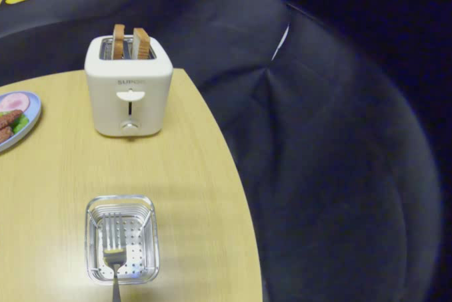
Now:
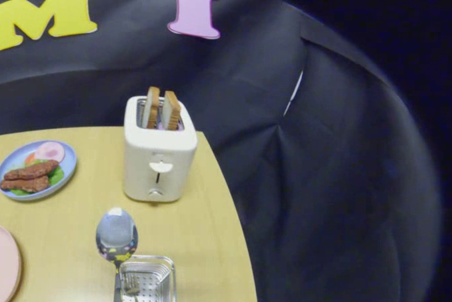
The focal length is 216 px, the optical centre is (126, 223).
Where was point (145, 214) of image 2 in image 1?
[121, 150]
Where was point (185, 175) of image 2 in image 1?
[163, 105]
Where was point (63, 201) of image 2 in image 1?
[28, 149]
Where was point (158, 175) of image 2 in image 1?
[129, 105]
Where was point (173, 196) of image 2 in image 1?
[151, 129]
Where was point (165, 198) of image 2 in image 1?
[142, 131]
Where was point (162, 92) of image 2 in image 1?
[129, 29]
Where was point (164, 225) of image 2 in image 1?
[143, 162]
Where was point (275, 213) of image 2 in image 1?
[267, 155]
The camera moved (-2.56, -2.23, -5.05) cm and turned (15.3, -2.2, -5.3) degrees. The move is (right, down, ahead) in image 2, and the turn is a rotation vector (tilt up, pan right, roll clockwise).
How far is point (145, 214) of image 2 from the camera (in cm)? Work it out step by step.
Same point in image 1: (121, 150)
Lens distortion: too large to triangulate
Depth by eye: about 45.1 cm
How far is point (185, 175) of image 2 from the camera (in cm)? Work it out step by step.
Same point in image 1: (163, 105)
Lens distortion: too large to triangulate
Depth by eye: about 38.1 cm
